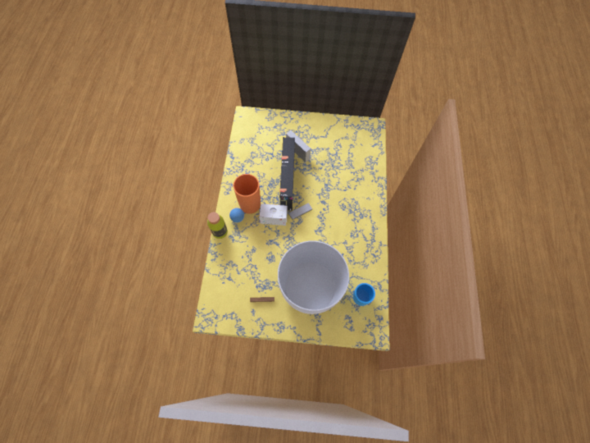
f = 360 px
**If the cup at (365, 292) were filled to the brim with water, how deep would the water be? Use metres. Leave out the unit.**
0.047

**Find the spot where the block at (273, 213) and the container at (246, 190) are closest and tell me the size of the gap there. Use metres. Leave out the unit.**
0.008

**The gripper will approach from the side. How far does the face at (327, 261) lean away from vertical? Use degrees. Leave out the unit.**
12

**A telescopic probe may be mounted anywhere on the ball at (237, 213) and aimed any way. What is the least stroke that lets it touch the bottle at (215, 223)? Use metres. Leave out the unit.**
0.021

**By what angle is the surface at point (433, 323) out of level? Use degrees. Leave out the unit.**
90

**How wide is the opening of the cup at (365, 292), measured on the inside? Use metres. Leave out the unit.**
0.046

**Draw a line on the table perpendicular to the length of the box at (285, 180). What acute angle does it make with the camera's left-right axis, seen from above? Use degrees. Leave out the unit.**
1

